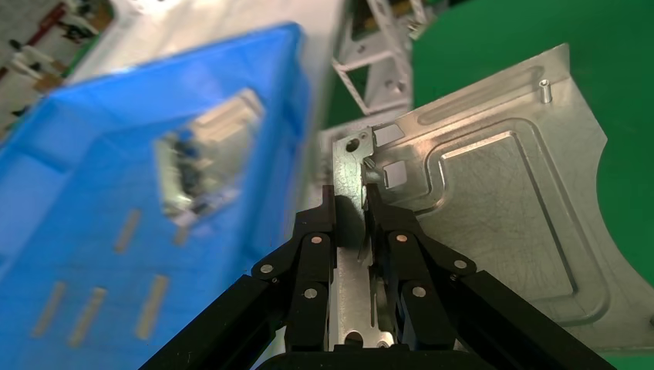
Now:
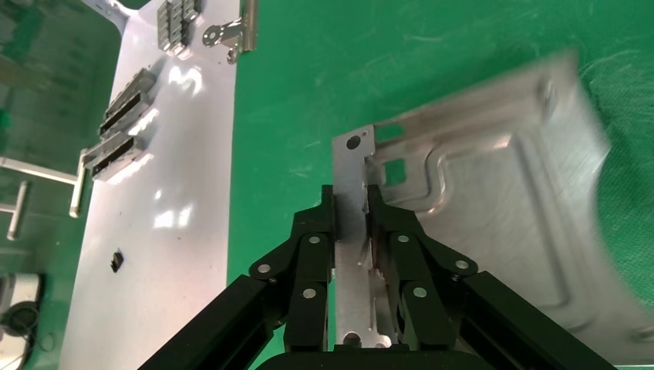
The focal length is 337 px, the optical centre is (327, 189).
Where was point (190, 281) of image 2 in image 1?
out of view
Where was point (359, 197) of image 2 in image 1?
moved
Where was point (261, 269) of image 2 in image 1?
on the gripper
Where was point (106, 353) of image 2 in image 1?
out of view
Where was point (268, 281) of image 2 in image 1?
on the gripper
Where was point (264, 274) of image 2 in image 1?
on the gripper
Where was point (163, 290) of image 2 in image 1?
out of view
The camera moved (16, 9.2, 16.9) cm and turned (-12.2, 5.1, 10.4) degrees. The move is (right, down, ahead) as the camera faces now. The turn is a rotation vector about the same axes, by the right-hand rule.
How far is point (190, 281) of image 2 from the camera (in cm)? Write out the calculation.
Match in image 1: out of view, so can't triangulate
Depth by eye ~ 45.3 cm
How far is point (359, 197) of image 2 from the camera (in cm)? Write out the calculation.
Match in image 1: it moved, so can't triangulate
Depth by eye ~ 16.3 cm
